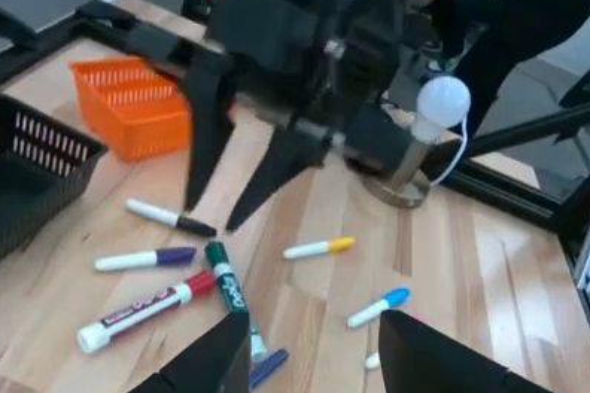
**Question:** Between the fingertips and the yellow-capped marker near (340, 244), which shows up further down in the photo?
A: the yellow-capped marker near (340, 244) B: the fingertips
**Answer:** B

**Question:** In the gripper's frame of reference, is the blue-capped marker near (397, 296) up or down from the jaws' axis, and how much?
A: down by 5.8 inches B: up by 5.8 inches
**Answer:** A

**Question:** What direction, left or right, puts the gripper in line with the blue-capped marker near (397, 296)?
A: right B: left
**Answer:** A

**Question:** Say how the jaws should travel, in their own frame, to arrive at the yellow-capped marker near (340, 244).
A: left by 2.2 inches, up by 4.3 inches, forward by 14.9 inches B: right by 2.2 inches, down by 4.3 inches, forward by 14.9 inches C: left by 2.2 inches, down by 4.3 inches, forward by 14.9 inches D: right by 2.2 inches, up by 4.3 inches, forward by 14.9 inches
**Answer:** B

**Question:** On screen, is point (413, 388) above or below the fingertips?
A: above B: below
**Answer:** B

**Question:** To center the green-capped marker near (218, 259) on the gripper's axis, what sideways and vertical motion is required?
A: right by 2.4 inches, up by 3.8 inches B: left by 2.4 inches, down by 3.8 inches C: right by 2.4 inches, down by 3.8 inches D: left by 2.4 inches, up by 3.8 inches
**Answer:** B

